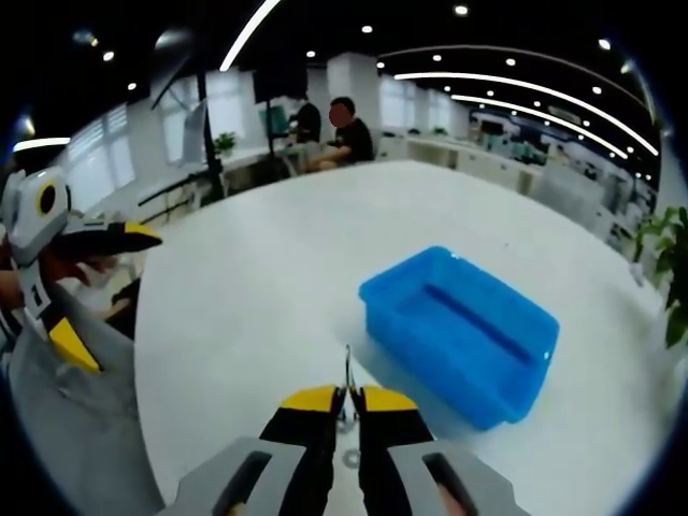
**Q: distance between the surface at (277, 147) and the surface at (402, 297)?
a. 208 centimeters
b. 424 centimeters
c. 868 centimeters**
a. 208 centimeters

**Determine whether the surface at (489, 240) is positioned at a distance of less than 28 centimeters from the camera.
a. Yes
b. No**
b. No

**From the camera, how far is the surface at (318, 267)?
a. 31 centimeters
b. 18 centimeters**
a. 31 centimeters

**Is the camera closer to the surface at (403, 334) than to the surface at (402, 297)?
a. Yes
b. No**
a. Yes

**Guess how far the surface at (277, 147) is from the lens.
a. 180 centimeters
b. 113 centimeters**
a. 180 centimeters

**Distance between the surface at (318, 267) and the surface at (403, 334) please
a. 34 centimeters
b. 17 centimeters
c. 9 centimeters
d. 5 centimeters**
b. 17 centimeters

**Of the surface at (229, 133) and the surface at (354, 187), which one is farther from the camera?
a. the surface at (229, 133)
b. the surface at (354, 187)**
a. the surface at (229, 133)

